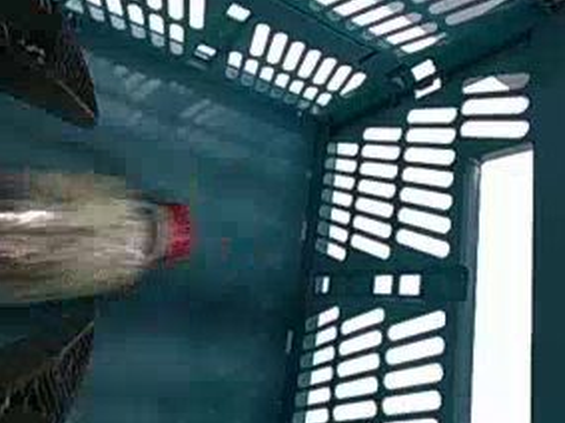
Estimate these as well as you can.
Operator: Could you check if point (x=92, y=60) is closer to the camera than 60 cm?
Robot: Yes.
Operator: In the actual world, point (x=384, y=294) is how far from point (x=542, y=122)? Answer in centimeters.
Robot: 13.2 cm.
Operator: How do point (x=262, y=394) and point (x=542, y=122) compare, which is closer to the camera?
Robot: Point (x=542, y=122).
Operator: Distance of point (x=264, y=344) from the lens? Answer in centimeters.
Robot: 33.9 cm.
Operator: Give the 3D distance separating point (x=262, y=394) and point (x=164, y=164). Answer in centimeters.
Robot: 19.1 cm.
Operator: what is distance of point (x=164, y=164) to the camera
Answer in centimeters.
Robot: 31.7 cm.
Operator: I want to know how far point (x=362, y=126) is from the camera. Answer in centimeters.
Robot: 34.4 cm.
